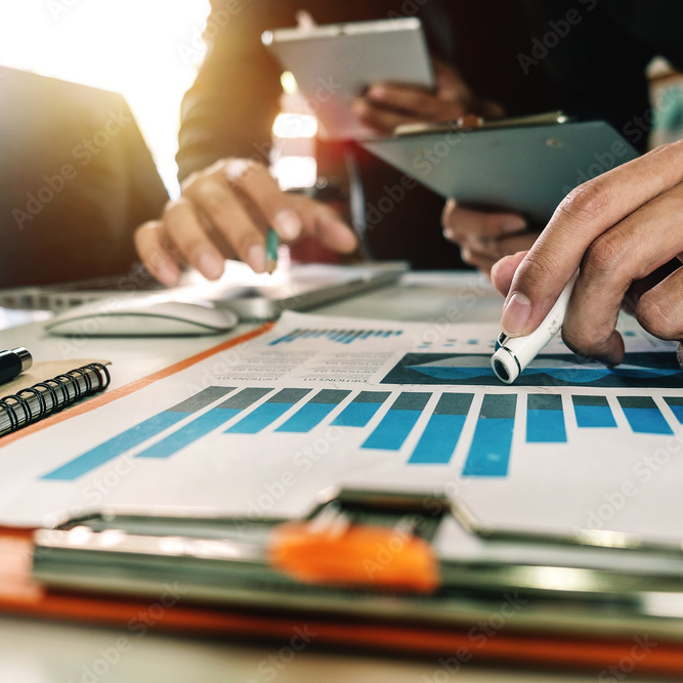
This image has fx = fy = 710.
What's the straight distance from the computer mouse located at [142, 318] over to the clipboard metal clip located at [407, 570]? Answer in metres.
roughly 0.240 m
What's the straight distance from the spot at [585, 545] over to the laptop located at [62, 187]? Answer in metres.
roughly 0.463 m
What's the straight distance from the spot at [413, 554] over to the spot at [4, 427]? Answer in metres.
roughly 0.136 m
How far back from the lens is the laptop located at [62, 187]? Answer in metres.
Roughly 0.499 m from the viewpoint.
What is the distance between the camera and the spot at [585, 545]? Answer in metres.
About 0.133 m.
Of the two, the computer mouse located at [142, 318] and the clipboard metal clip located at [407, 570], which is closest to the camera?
It's the clipboard metal clip.
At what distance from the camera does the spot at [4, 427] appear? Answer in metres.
Approximately 0.206 m.
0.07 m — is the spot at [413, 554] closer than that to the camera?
Nope
